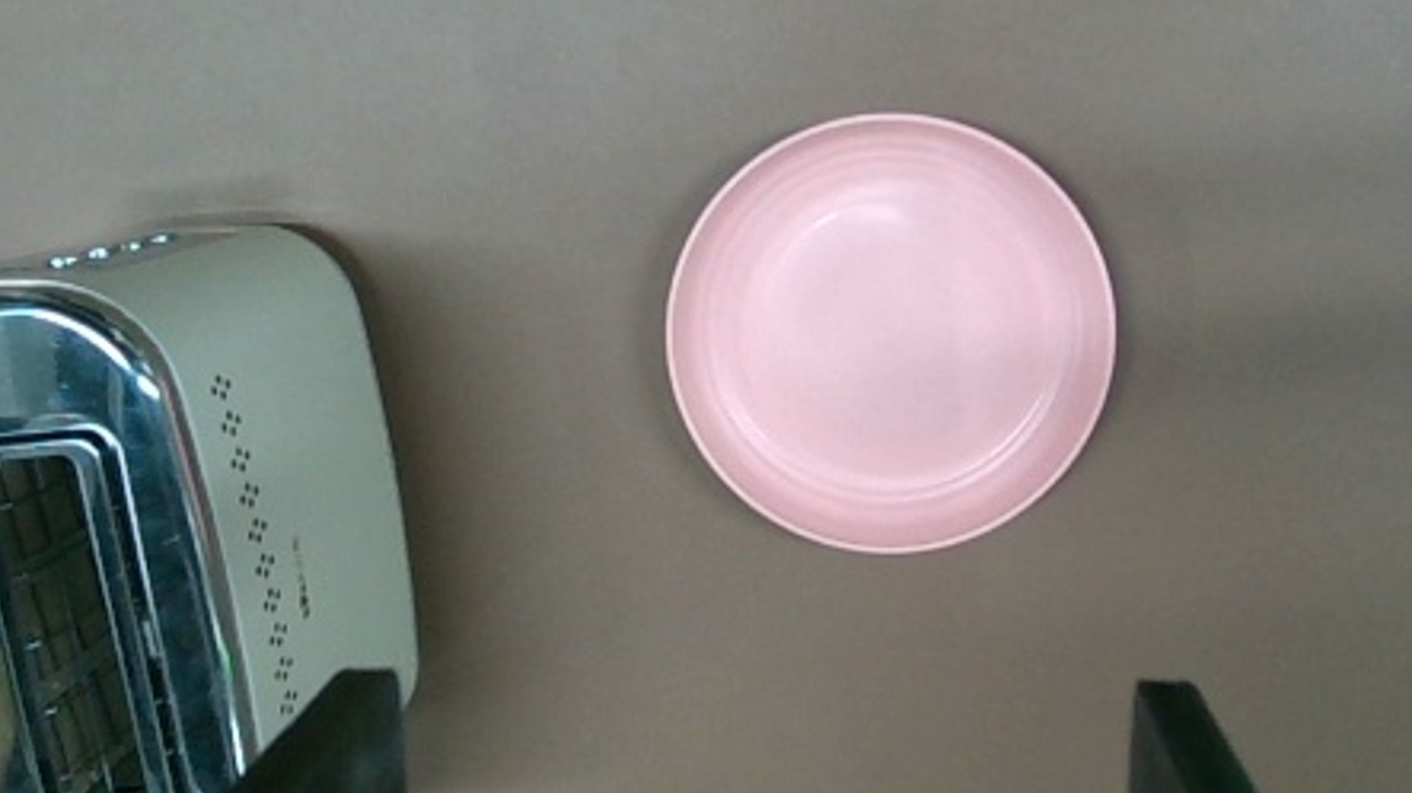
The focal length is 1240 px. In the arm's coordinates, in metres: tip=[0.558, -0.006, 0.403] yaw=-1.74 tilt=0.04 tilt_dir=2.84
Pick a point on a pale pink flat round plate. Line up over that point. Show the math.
Pale pink flat round plate: at (890, 332)
Going straight down, the gripper lands at: (830, 308)
Offset right in the picture ≈ 0.026 m
Offset up in the picture ≈ -0.012 m
Picture right, in the arm's axes = (cos(yaw), sin(yaw)) = (cos(-1.74), sin(-1.74)) = (-0.168, -0.986)
Picture up, in the arm's axes = (-sin(yaw), cos(yaw)) = (0.986, -0.168)
Move = offset right × picture right + offset up × picture up = 0.026 × (-0.168, -0.986) + (-0.012) × (0.986, -0.168) = (-0.016, -0.024) m
Goal = tip + move = (0.558, -0.006) + (-0.016, -0.024) = (0.542, -0.030) m
Distance to move = √((-0.016)² + (-0.024)²) = 0.029 m
Already lined up (within 0.02 m)? 0.029 ≥ 0.02, so no
